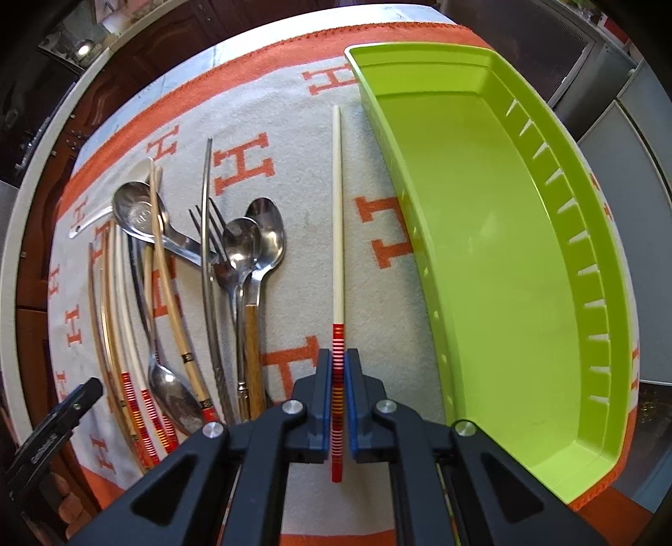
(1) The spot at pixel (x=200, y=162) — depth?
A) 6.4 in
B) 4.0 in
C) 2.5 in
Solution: A)
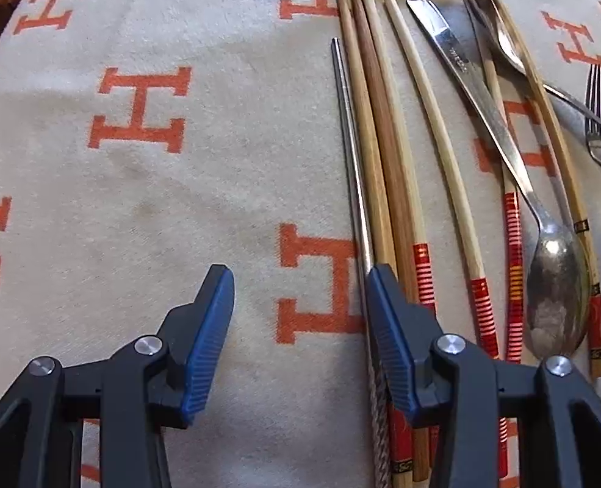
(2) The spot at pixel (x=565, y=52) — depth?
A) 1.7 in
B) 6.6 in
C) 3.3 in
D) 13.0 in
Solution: B)
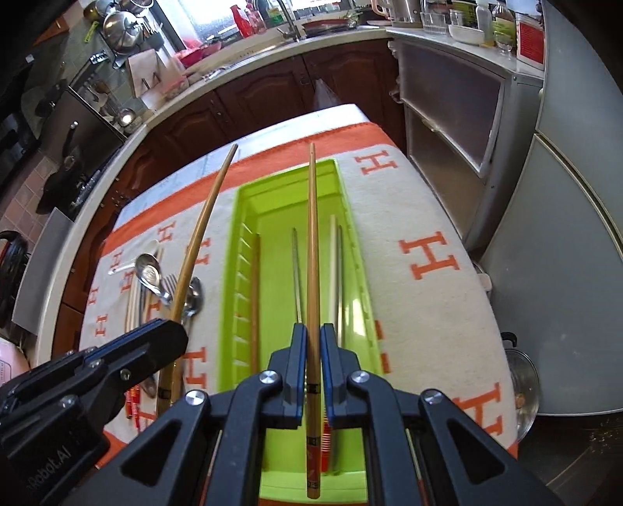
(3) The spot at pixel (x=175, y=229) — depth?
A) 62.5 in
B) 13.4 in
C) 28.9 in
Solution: B)
